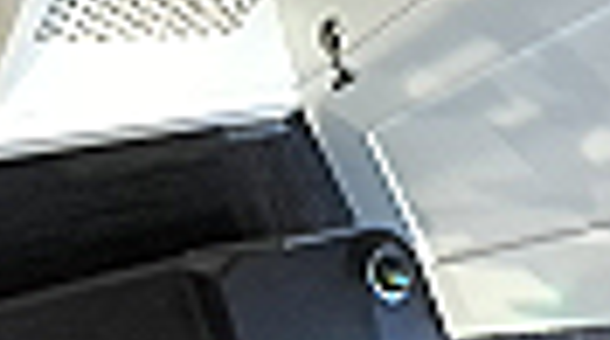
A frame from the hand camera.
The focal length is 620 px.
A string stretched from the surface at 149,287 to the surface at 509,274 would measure 41.7 centimeters.
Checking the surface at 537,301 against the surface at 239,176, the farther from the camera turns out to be the surface at 239,176.
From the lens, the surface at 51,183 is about 78.5 centimeters away.
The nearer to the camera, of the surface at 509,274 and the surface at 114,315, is the surface at 114,315.
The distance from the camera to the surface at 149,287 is 57.9 centimeters.
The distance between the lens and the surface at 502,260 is 73.5 centimeters.
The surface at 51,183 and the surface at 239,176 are 24.8 centimeters apart.
